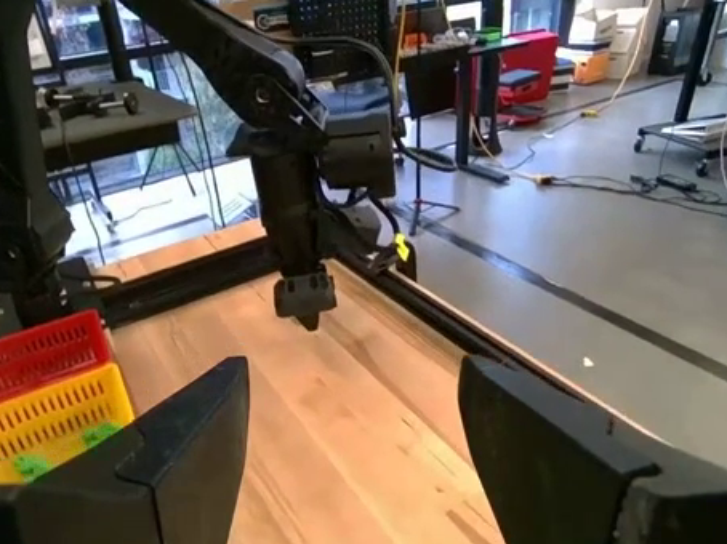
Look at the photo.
(1) From the tips of the fingers, how far is it to the yellow tray @ [34, 426]?
Solution: About 44.0 cm straight-line.
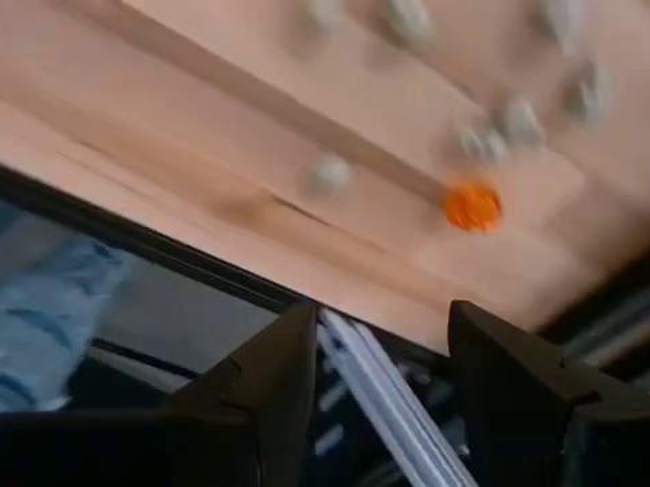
(2) From the tips of the fingers, how far is it to the tiny translucent orange pumpkin trinket @ [471, 202]?
Solution: About 9.0 cm straight-line.
